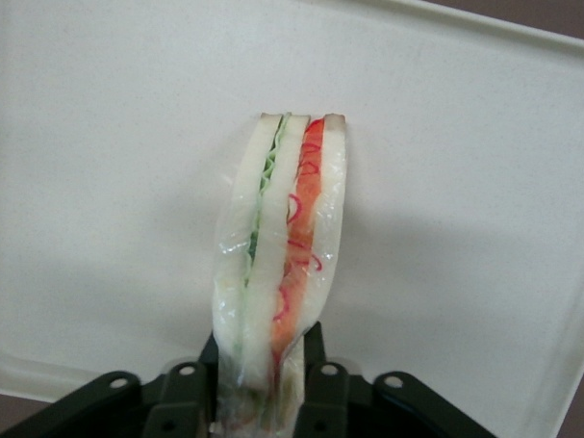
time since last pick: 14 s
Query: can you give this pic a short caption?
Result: wrapped sandwich above a white tray
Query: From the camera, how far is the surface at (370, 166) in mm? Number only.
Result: 209
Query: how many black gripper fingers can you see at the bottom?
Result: there are two black gripper fingers.
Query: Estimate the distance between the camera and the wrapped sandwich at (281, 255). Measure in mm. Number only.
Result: 144
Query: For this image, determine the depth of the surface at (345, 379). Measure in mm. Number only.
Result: 112
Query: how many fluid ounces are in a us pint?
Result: there are 16 fluid ounces in a us pint.
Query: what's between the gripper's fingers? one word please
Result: sandwich
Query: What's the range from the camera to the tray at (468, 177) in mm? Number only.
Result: 209
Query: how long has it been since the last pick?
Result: 14 seconds
